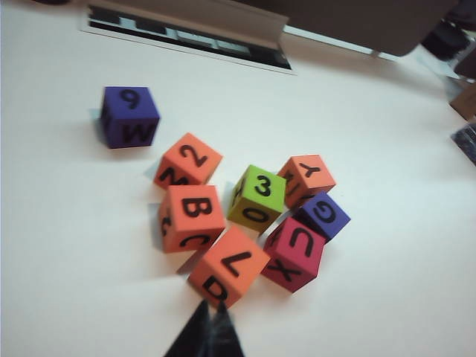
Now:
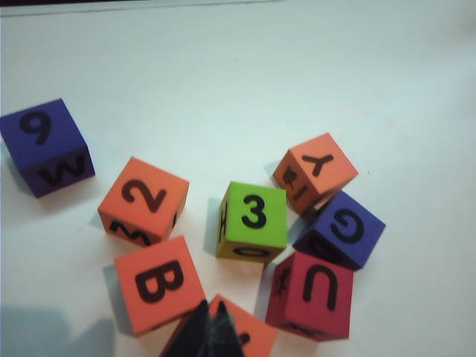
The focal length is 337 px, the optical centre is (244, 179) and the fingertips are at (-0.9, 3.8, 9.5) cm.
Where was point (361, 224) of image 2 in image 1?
[334, 213]
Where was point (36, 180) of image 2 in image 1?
[116, 133]
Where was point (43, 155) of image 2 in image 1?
[131, 115]
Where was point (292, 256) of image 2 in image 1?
[284, 220]
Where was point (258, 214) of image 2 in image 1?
[265, 188]
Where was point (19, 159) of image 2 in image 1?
[115, 113]
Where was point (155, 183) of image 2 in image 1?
[201, 151]
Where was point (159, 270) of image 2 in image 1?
[197, 200]
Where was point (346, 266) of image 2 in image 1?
[321, 235]
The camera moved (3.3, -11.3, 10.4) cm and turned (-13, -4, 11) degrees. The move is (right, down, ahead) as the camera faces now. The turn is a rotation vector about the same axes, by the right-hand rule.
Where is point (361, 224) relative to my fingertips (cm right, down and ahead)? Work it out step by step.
Same point in image 1: (334, 213)
Lens distortion: small
Corrected for the turn = (334, 213) rotated by (13, 4, -11) degrees = (358, 116)
Parallax in y = 116 - 224 = -108 px
Pixels from centre = 116 - 179 = -63 px
Depth = (focal length * move down - pixels from centre * move ahead) / parallax = (337 * (-11.3) - (-63) * 10.4) / (-108) = (-3808.1 - (-655.2)) / (-108) = -3152.9 / (-108) = 29.2 cm
Right of the camera = (x - centre x) * depth / focal length = (361 - 244) * 29.2 / 337 = 10.1 cm
Down from the camera = (y - centre y) * depth / focal length = (224 - 179) * 29.2 / 337 = 3.9 cm
From the fingertips = (right, down, depth) - fingertips = (10.1, 3.9, 29.2) - (-0.9, 3.8, 9.5) = (11.0, 0.1, 19.7) cm
If I closed now, would that point be between the fingertips? no
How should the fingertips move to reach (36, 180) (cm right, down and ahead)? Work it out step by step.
Same point in image 1: (116, 133)
Lens distortion: small
Corrected for the turn = (116, 133) rotated by (13, 4, -11) degrees = (123, 78)
Parallax in y = 78 - 180 = -102 px
Pixels from centre = 78 - 179 = -101 px
Depth = (focal length * move down - pixels from centre * move ahead) / parallax = (337 * (-11.3) - (-101) * 10.4) / (-102) = (-3808.1 - (-1050.4)) / (-102) = -2757.7 / (-102) = 27.0 cm
Right of the camera = (x - centre x) * depth / focal length = (36 - 244) * 27.0 / 337 = -16.7 cm
Down from the camera = (y - centre y) * depth / focal length = (180 - 179) * 27.0 / 337 = 0.1 cm
From the fingertips = (right, down, depth) - fingertips = (-16.7, 0.1, 27.0) - (-0.9, 3.8, 9.5) = (-15.8, -3.7, 17.5) cm
If I closed now, would that point be between the fingertips? no
